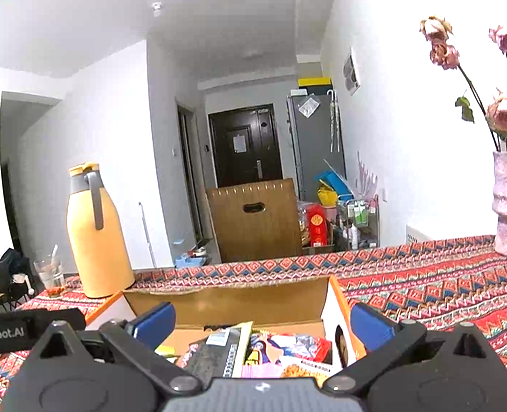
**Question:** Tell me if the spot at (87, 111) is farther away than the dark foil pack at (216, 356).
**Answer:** Yes

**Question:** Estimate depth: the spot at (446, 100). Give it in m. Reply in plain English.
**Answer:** Roughly 0.800 metres from the viewpoint.

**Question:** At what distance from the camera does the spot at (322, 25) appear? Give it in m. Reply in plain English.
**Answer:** Its depth is about 2.500 metres.

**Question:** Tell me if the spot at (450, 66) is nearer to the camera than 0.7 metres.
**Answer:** Yes

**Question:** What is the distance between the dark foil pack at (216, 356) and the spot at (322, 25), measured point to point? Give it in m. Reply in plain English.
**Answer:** 3.285 metres or so.

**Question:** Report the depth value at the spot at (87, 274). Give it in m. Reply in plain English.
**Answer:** I'd say 0.523 metres.

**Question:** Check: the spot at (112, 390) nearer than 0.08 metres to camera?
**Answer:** Yes

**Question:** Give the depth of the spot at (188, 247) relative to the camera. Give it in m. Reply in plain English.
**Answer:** About 3.331 metres from the camera.

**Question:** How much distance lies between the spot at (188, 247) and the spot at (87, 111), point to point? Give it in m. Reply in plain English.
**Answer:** Roughly 2.179 metres.

